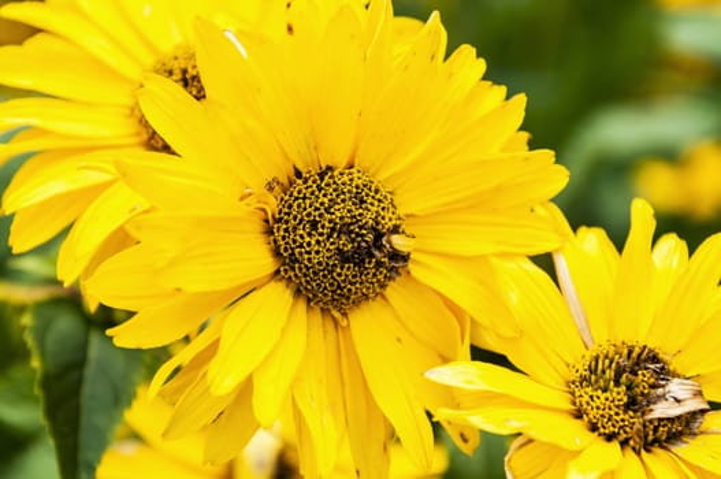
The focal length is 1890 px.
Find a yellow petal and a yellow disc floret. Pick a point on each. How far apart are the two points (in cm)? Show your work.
Yellow petal: pixel (483, 184), depth ≈ 22.7 cm
Yellow disc floret: pixel (338, 237), depth ≈ 23.2 cm
Gap across the image ≈ 1.9 cm
Depth gap = 23.2 − 22.7 = 0.5 cm
Distance = √(gap across the image² + depth gap²) = √(1.9² + 0.5²) = 2.0 cm
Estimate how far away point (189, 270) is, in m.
0.21
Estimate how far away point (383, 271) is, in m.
0.23
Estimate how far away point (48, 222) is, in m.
0.23
